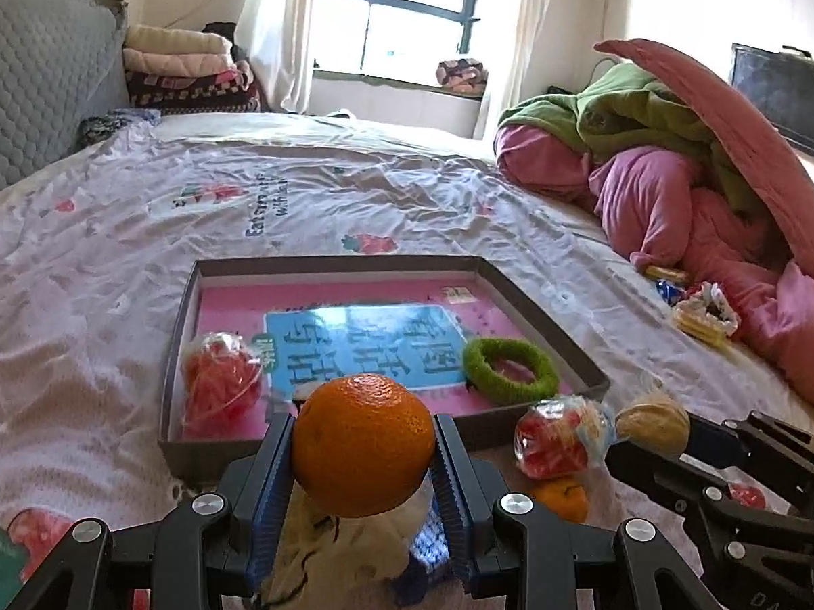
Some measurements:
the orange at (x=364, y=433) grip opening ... 1.4 inches
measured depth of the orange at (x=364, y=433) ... 3.8 inches
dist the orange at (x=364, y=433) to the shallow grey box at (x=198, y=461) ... 5.7 inches
